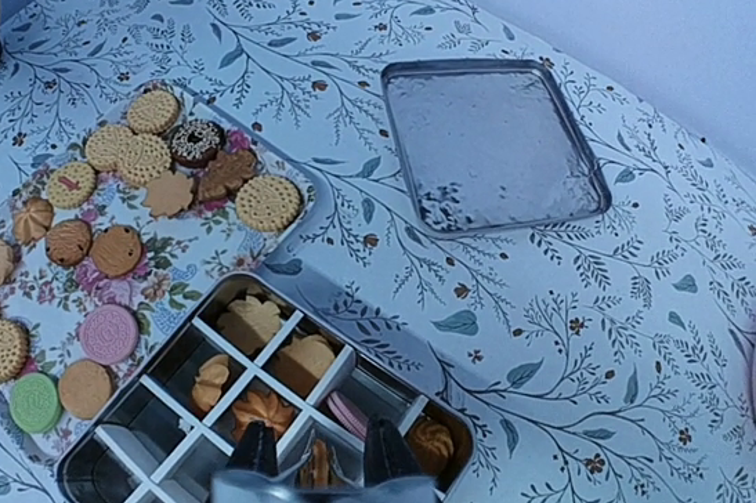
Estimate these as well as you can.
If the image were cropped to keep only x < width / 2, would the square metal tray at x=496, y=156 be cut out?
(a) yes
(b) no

(a)

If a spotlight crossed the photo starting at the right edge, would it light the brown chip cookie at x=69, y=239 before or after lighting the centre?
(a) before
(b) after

(b)

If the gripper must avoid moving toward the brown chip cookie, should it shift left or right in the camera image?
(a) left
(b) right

(b)

